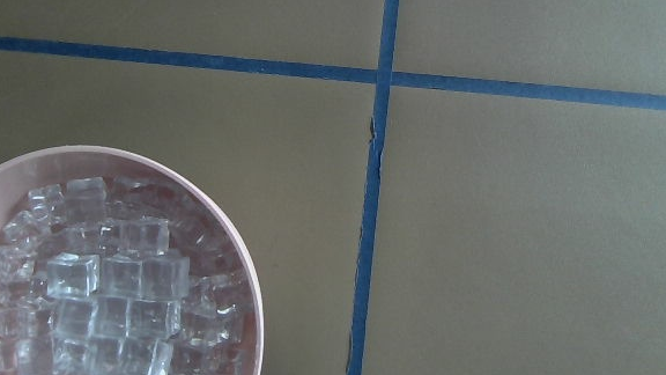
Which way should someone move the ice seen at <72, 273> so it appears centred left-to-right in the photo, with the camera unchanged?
right
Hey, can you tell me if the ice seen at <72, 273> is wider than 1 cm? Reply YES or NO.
YES.
